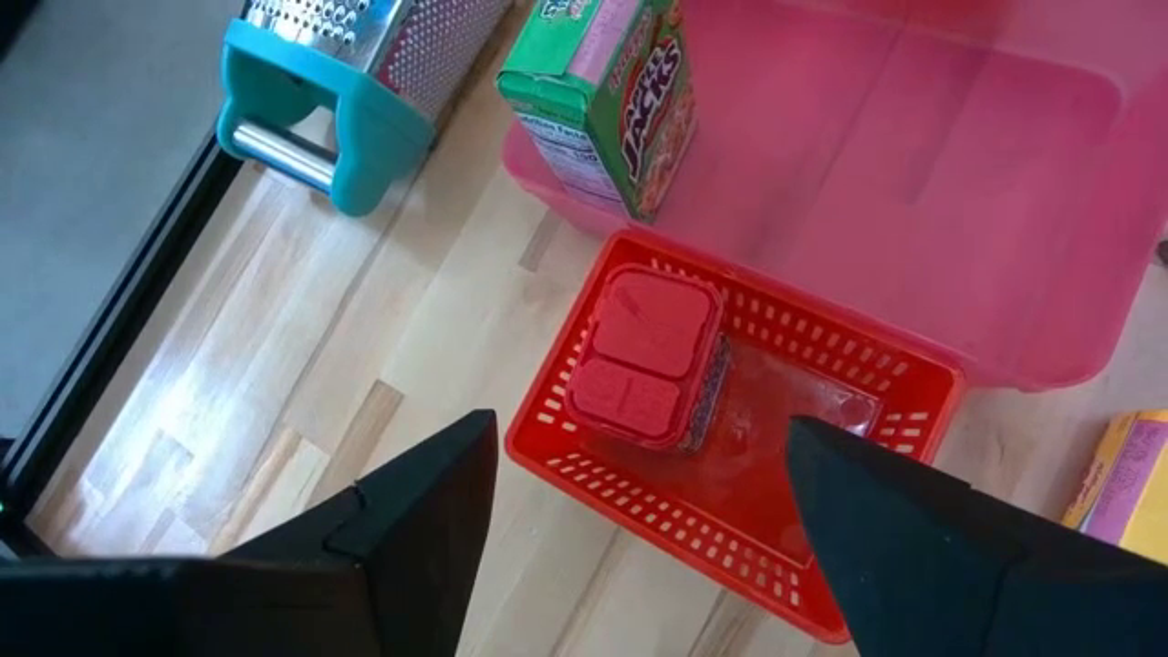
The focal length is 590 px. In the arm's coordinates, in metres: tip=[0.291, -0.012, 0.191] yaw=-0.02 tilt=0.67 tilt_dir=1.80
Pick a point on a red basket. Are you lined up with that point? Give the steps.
Red basket: pixel (856, 393)
Spot straight below the gripper: (685, 486)
Error right in the image ≈ 0.081 m
Error up in the image ≈ 0.041 m
Image right, in the arm's axes = (cos(yaw), sin(yaw)) = (cos(-0.02), sin(-0.02)) = (1.000, -0.020)
Image up, in the arm's axes = (-sin(yaw), cos(yaw)) = (0.020, 1.000)
Move = error right × image right + error up × image up = 0.081 × (1.000, -0.020) + 0.041 × (0.020, 1.000) = (0.082, 0.039) m
New position = tip + move = (0.291, -0.012) + (0.082, 0.039) = (0.373, 0.027) m
Length of the move = √(0.082² + 0.039²) = 0.091 m
Lined up (within 0.02 m)? 0.091 ≥ 0.02, so no
